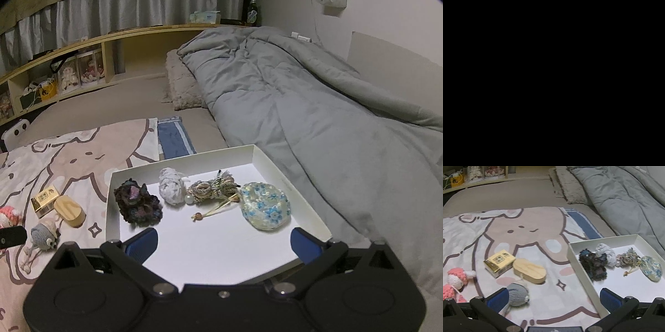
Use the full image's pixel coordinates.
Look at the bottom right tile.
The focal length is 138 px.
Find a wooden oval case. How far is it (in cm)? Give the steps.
Pixel: (530, 272)
Endpoints: (513, 264), (546, 278)
Size in the image = √((546 − 513)² + (278 − 264)²) = 36 px
True size ≈ 9.3 cm
Distance = focal length × true size / size in the image = 138 × 9.3 / 36 = 35.7 cm
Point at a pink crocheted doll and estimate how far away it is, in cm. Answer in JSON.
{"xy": [456, 281], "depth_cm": 25.8}
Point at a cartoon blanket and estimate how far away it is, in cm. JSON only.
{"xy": [527, 226], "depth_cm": 50.7}
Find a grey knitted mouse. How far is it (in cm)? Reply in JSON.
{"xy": [518, 294], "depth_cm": 26.4}
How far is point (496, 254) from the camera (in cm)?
35.3
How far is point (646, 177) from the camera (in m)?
0.627
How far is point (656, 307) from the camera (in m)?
0.069
